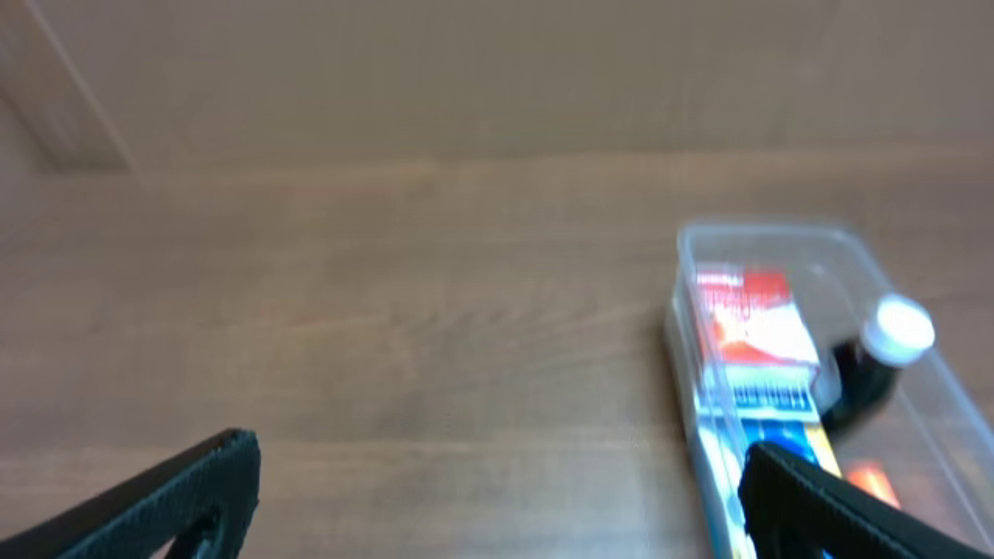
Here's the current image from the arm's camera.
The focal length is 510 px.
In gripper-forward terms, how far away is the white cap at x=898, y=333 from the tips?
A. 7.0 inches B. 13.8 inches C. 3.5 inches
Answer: A
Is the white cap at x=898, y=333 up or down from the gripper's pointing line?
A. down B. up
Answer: A
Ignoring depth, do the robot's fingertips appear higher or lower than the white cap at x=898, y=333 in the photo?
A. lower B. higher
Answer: A
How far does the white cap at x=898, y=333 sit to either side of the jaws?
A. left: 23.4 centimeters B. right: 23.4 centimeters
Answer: B
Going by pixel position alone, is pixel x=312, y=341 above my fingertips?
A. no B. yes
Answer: B
